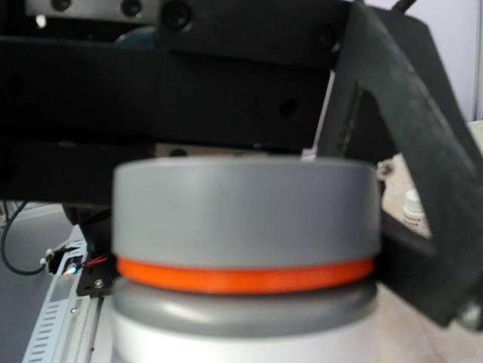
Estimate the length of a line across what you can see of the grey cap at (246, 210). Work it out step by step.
Physical size ~ 1.6 cm
Edge pixels: (246, 159), (246, 267)
Apparent size = 267 - 159 = 108 px
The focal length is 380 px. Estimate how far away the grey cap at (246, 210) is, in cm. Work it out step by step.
Depth = focal length * physical size / apparent size = 380 * 1.6 / 108 = 5.6 cm
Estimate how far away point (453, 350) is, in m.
0.310
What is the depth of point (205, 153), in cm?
12.0
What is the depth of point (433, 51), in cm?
7.9
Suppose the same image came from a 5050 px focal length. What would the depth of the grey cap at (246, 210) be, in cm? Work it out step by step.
Depth = focal length * physical size / apparent size = 5050 * 1.6 / 108 = 74.8 cm
